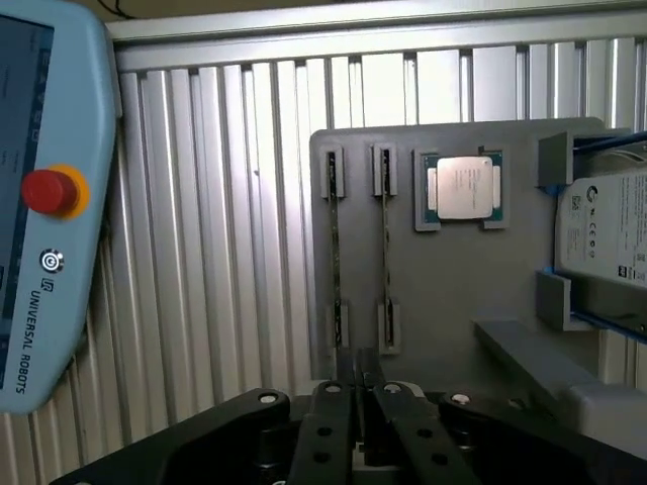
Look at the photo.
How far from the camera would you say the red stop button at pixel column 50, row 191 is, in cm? 25.1
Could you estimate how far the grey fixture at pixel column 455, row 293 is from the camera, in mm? 291
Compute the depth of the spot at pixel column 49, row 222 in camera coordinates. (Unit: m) 0.272
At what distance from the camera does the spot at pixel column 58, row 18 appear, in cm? 25.9
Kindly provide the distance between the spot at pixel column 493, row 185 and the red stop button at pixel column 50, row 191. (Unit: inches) 11.5
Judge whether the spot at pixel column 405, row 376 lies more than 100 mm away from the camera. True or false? True.
